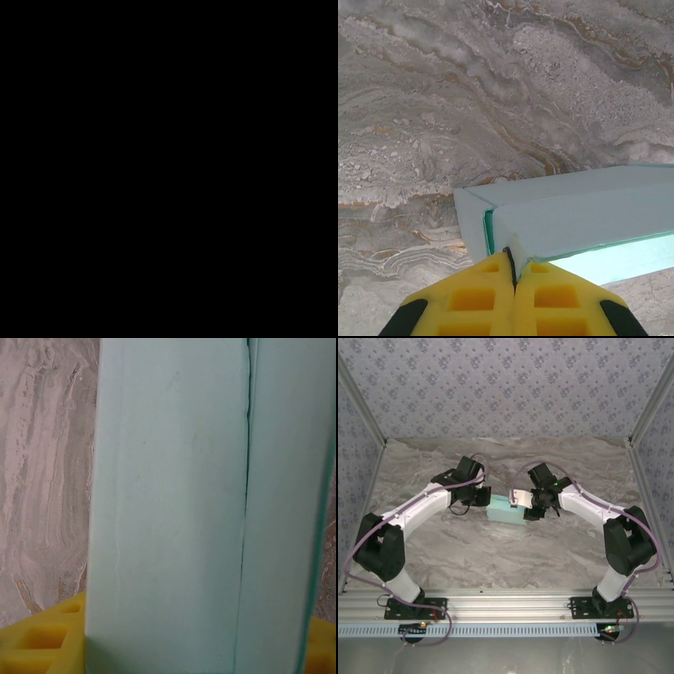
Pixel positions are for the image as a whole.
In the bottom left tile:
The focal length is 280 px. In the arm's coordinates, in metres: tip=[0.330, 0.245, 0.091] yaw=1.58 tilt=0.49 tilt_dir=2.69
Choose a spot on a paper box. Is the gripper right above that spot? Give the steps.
Paper box: at (175, 508)
Where the gripper would land: (164, 608)
Offset right in the picture: about -0.004 m
Offset up in the picture: about 0.034 m
Picture right, in the arm's axes = (cos(yaw), sin(yaw)) = (cos(1.58), sin(1.58)) = (-0.009, 1.000)
Picture up, in the arm's axes = (-sin(yaw), cos(yaw)) = (-1.000, -0.009)
Move = offset right * picture right + offset up * picture up = -0.004 * (-0.009, 1.000) + 0.034 * (-1.000, -0.009) = (-0.034, -0.004) m
Target = tip + move = (0.330, 0.245) + (-0.034, -0.004) = (0.296, 0.241) m
Distance to move = sqrt((-0.034)^2 + (-0.004)^2) = 0.034 m
Lined up (within 0.02 m)? 0.034 >= 0.02, so no
